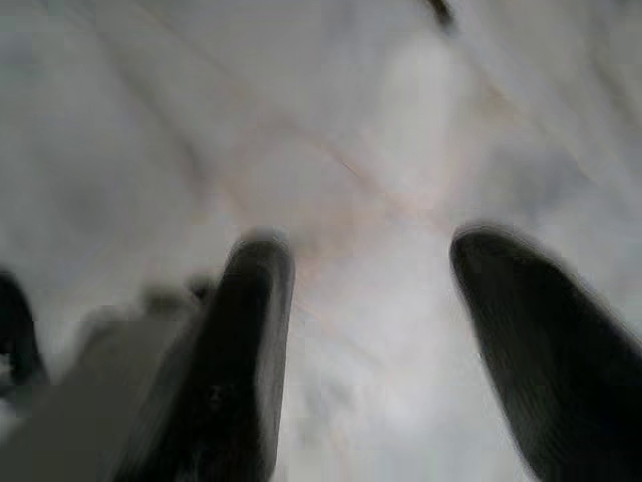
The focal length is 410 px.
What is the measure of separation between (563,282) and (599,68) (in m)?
1.074

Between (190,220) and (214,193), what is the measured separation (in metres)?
0.056

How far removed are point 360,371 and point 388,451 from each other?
0.149 m

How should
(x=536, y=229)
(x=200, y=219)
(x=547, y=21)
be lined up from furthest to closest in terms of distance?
(x=547, y=21)
(x=536, y=229)
(x=200, y=219)

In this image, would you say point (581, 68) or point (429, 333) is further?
point (581, 68)

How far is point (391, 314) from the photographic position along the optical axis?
26.00 inches

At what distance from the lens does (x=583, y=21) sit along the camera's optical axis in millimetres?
897

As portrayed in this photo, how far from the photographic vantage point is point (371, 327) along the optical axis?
25.81 inches

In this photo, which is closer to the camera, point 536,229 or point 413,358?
point 413,358

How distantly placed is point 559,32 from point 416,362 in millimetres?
782

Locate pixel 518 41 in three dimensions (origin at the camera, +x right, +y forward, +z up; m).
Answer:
(0.409, 0.853, 0.416)

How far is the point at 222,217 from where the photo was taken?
62.5cm

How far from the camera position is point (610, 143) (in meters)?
0.883

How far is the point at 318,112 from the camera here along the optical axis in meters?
0.649

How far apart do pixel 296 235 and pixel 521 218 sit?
430mm

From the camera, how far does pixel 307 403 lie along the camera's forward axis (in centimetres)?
64.0

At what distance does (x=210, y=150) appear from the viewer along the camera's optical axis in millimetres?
622

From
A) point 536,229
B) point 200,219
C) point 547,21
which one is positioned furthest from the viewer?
point 547,21

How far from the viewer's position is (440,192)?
0.691 m

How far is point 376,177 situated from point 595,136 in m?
0.561

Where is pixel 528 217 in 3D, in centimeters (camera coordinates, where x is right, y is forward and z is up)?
(38.6, 76.7, 3.8)

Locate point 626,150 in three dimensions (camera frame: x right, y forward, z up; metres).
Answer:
(0.663, 0.888, 0.193)

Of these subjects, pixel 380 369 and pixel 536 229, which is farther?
pixel 536 229
